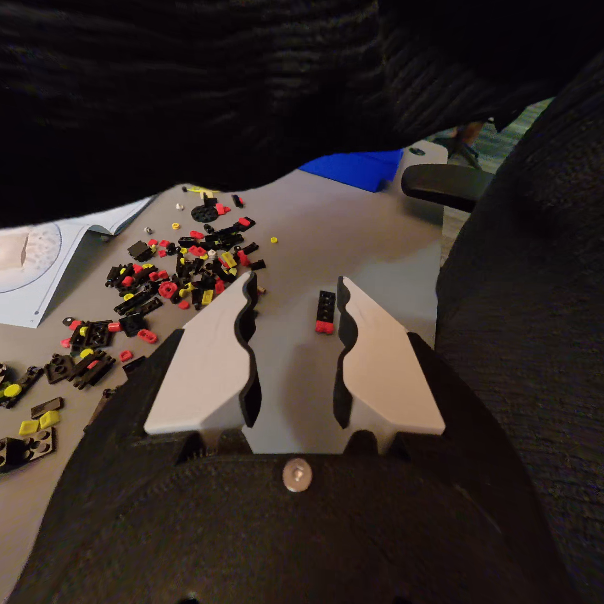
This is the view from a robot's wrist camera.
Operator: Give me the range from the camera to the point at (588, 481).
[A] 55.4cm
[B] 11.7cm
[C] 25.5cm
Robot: B
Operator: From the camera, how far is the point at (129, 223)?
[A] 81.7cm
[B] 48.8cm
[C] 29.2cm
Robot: C
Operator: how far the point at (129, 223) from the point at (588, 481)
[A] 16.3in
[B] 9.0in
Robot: A
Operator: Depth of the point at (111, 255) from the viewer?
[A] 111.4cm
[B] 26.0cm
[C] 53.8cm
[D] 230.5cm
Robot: B
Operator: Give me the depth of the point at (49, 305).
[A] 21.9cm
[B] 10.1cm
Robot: A
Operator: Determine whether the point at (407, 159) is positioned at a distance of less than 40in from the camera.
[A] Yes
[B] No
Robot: A
